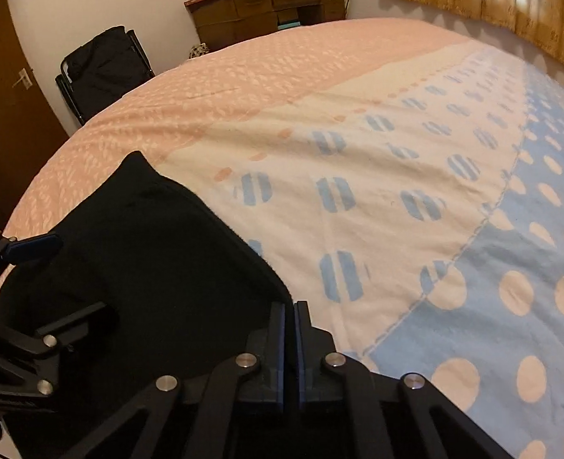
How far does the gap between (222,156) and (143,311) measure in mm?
137

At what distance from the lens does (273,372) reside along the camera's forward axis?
0.071 m

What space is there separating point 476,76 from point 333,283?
1.554ft

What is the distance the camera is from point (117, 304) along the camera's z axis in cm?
12.9

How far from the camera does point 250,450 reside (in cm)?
8.2

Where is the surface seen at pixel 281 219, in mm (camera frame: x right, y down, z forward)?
(0, -7, 161)

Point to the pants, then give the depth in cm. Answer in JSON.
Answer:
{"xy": [149, 256], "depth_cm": 14.8}

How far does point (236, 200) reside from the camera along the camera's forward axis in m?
0.176

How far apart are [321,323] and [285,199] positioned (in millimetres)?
85

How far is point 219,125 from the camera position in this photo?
23.5 cm

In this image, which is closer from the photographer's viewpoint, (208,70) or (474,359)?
(474,359)

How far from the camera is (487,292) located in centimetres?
11.0

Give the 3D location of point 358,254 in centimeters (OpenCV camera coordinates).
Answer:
(4.3, 1.4, 13.9)

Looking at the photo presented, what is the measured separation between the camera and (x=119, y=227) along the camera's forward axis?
6.47 inches

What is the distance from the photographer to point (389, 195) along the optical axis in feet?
0.522

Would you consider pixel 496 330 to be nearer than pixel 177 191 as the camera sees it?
Yes

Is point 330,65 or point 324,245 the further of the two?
point 330,65

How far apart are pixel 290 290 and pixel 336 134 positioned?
0.459ft
